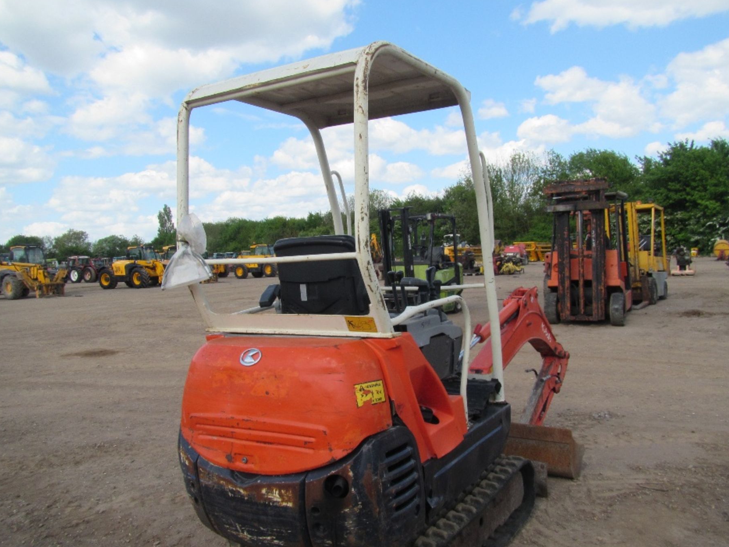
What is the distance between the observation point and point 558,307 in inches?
467

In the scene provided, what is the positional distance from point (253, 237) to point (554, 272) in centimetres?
5543

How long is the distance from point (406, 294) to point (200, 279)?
4.90 feet

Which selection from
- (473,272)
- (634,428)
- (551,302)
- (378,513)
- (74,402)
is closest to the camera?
(378,513)

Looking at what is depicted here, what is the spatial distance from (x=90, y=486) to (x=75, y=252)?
8275 cm

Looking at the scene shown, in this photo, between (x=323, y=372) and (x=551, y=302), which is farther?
(x=551, y=302)

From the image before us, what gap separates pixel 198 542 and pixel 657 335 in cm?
873

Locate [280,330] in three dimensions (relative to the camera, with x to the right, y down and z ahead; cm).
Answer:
(-40, 27, 297)

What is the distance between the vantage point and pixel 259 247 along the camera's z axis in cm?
3792

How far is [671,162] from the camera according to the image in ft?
136

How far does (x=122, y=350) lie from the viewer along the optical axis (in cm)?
1140

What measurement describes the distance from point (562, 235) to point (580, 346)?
2.57m

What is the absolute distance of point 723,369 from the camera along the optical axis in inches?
303

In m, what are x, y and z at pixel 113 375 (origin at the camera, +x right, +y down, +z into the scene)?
(-3.72, 1.51, 9.21)

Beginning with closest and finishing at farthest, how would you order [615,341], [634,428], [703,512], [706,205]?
[703,512], [634,428], [615,341], [706,205]

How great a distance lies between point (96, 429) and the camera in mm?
6459

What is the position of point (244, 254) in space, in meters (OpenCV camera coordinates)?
(-7.49, -1.17, 38.68)

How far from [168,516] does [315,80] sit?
3.18 meters

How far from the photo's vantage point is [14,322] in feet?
56.1

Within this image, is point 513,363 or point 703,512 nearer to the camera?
point 703,512

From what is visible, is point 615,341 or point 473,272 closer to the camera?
point 615,341

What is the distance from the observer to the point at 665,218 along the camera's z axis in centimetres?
4011

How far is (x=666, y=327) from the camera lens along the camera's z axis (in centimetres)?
1107
